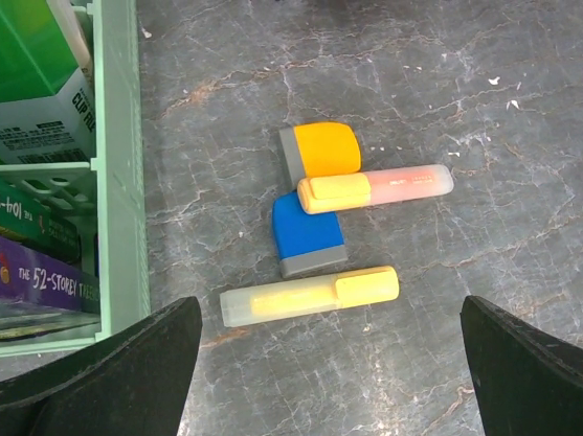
The pink highlighter at pixel (x=377, y=188) and the yellow highlighter at pixel (x=310, y=296): distance? Answer in a sentence.
They're about 8.3 cm apart.
I'm about to grab the yellow highlighter at pixel (x=310, y=296). How wide is it? Tell me briefly.
2.4 cm wide.
How long is the yellow highlighter at pixel (x=310, y=296) please? Answer in a sentence.
It comes to about 11.6 cm.
Could you estimate how far the yellow highlighter at pixel (x=310, y=296) is from the camera? Tell me briefly.
29.2 cm or so.
